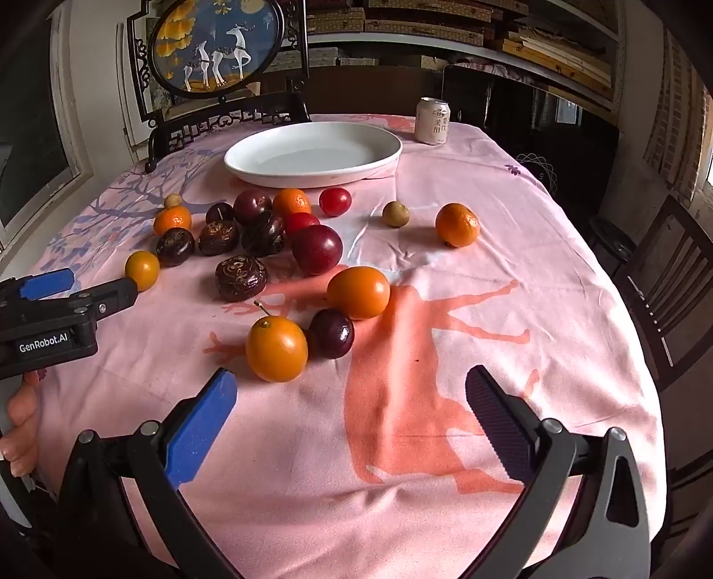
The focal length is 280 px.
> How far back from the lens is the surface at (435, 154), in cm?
38 centimeters.
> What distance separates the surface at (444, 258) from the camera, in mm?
The camera is 225 millimeters from the surface at (444, 258).
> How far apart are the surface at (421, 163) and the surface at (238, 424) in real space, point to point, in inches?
About 15 inches, straight-line.
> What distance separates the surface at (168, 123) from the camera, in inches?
It's 17 inches away.
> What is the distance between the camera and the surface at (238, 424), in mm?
It's 132 millimeters away.
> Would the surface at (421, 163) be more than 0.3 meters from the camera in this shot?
Yes.
